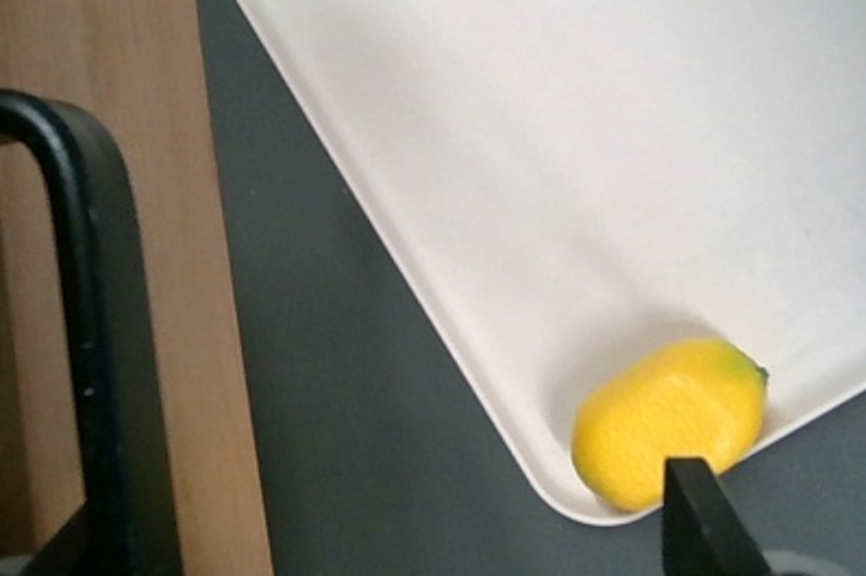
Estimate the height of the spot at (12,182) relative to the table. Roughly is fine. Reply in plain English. Measured up from the table, the spot at (12,182) is at 23 cm.
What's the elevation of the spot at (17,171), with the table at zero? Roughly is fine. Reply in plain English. Relative to the table, the height of the spot at (17,171) is 23 cm.
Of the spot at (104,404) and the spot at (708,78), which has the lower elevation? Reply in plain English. Of the spot at (104,404) and the spot at (708,78), the spot at (708,78) is lower.
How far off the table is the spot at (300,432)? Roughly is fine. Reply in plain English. Relative to the table, the height of the spot at (300,432) is 0 cm.
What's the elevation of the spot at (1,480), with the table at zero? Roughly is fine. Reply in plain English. Measured up from the table, the spot at (1,480) is at 25 cm.
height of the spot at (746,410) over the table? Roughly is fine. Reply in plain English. Relative to the table, the height of the spot at (746,410) is 4 cm.
